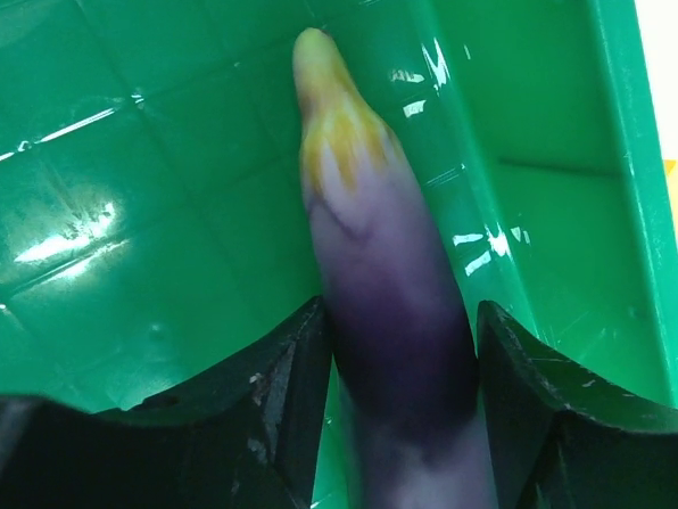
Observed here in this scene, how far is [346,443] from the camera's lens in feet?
0.459

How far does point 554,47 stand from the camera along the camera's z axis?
0.102m

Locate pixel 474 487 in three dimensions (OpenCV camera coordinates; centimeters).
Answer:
(3.7, 6.4, 13.1)

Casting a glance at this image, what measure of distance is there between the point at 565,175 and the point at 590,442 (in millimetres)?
83

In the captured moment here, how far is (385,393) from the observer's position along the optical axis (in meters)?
0.126

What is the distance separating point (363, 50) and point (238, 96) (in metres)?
0.037

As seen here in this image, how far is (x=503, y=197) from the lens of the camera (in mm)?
153

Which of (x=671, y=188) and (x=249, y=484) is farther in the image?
(x=671, y=188)

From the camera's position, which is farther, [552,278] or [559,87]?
[552,278]

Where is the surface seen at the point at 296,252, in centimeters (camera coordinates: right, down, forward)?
(-1.2, -0.1, 14.8)

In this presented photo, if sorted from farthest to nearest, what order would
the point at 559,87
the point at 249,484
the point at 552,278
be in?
the point at 552,278 → the point at 559,87 → the point at 249,484

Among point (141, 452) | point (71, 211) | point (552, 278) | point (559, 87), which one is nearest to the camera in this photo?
point (141, 452)

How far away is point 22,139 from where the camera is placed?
0.123 m

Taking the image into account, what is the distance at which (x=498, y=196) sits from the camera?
0.512 feet

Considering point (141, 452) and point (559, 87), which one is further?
point (559, 87)

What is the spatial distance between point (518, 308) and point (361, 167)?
0.300 feet

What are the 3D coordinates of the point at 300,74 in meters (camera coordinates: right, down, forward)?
(-0.009, -0.045, 0.125)

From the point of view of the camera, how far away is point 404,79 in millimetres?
143

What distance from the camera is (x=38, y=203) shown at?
5.02 inches

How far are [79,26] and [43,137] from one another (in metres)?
0.027

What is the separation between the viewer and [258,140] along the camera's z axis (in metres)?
0.137

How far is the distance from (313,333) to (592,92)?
8.3cm

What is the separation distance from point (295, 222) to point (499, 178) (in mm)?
65
